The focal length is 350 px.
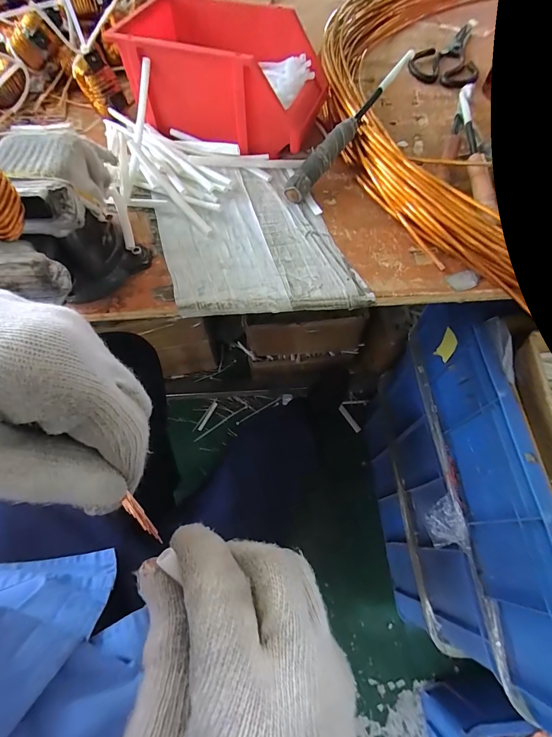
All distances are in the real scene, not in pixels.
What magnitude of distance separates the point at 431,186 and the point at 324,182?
13.8 cm

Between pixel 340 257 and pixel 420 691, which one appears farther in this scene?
pixel 420 691

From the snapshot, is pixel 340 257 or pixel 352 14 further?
pixel 352 14

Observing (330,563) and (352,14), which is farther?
(330,563)

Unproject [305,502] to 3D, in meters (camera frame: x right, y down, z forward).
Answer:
(0.095, 0.428, 1.106)

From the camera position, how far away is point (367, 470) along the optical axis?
1088 mm

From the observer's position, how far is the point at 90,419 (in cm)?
13.9

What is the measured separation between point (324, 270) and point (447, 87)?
1.523 feet

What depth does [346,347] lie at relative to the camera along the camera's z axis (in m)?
1.04

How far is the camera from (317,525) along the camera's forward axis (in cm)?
105.9

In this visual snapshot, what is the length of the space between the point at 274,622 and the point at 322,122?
0.64 metres

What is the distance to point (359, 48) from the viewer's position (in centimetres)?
61.2

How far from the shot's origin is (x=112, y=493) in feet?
0.51

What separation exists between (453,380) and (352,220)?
0.31 meters

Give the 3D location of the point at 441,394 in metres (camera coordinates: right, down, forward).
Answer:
(0.291, 0.046, 0.608)

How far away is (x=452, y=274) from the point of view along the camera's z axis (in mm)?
399

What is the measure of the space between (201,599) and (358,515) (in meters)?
1.01

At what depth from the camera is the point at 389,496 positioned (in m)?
1.00

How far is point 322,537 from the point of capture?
103.6cm

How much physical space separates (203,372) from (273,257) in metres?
0.85

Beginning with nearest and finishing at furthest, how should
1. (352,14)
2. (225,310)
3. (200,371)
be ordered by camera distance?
(225,310)
(352,14)
(200,371)

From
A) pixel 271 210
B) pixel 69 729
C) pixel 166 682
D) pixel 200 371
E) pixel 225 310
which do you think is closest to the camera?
pixel 166 682

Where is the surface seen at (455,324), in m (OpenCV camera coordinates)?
(0.301, -0.074, 0.580)
